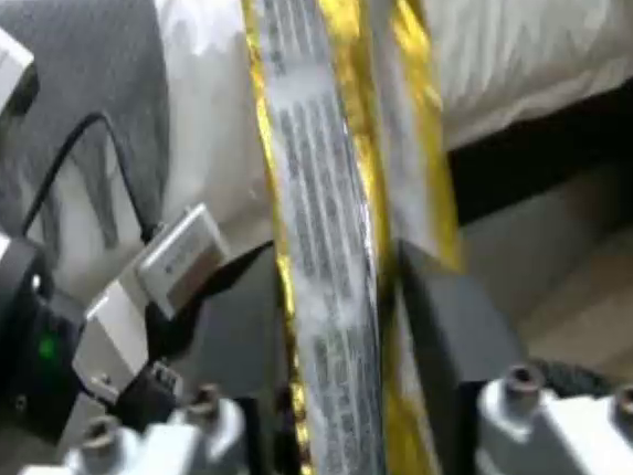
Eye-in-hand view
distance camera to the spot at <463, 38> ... 0.802 meters
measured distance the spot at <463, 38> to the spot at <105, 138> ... 0.515 meters
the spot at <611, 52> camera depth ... 0.947 meters
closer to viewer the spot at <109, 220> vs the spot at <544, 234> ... the spot at <109, 220>
